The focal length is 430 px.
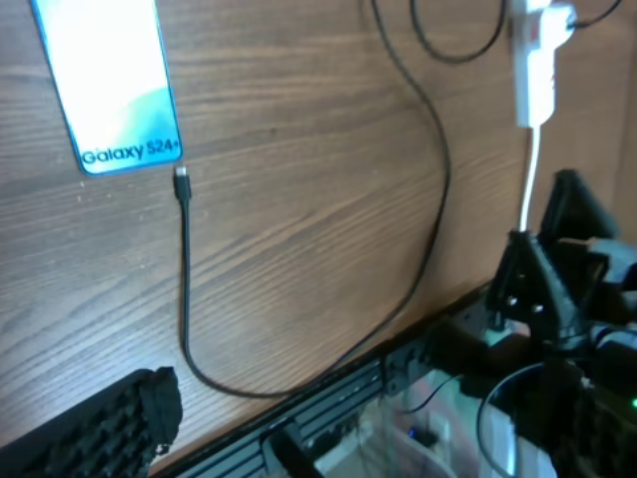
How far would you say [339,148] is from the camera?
44.7 centimetres

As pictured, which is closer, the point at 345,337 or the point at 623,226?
the point at 345,337

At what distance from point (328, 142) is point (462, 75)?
0.21 metres

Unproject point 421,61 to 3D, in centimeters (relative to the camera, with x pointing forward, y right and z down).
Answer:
(47.9, 11.6, -19.9)

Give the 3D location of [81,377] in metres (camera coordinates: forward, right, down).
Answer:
(0.363, -0.195, 0.114)

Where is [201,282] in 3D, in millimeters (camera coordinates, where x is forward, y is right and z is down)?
(401, -107, 40)

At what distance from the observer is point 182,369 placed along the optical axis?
16.22 inches

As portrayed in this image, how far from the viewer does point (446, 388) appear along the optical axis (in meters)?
0.57

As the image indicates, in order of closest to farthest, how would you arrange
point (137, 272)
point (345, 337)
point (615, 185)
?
point (137, 272) < point (345, 337) < point (615, 185)

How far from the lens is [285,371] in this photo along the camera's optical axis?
18.99 inches

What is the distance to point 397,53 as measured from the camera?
457mm

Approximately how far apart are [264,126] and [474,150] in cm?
30.9

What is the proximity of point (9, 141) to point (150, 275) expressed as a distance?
0.14 meters

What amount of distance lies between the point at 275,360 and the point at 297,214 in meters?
0.16

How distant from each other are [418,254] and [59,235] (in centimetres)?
39.6

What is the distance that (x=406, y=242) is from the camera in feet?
1.77

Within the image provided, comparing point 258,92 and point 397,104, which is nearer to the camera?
point 258,92

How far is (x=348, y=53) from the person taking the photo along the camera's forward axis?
42.5 cm

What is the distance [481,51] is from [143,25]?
15.71 inches

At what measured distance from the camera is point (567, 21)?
51.2 centimetres

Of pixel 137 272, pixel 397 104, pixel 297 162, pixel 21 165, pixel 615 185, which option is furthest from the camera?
pixel 615 185

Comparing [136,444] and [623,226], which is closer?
[136,444]

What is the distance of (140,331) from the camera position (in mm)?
381
